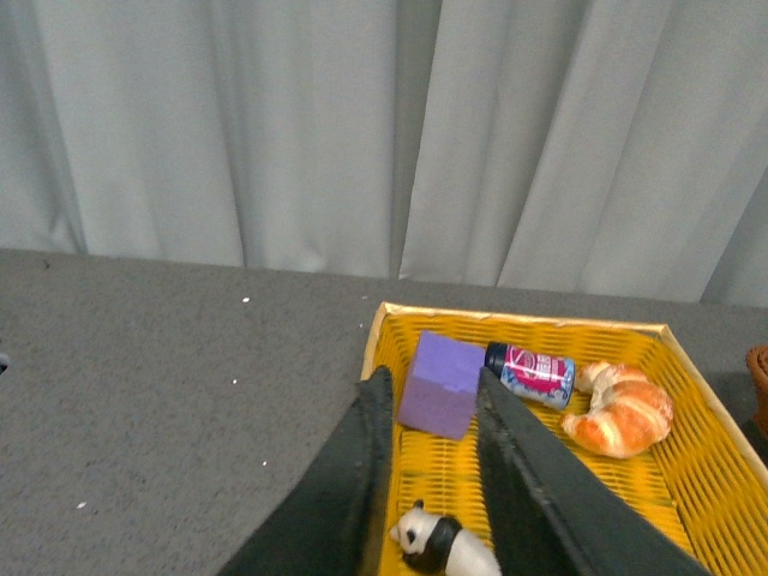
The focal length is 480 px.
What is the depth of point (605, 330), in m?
0.47
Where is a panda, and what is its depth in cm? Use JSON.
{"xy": [436, 545], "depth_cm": 30.1}
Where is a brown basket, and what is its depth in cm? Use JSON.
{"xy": [759, 354], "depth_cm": 44.1}
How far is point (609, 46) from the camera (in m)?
0.43
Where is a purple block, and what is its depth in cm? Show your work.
Position in the image: (444, 372)
Edges: (430, 431), (455, 341)
Span in pixels = sqrt((455 - 430)**2 + (431 - 341)**2) = 93 px
Actual span ~ 7.9 cm
Depth = focal length * actual span / span in pixels = 480 * 7.9 / 93 = 40.8 cm
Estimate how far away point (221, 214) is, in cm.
57.0
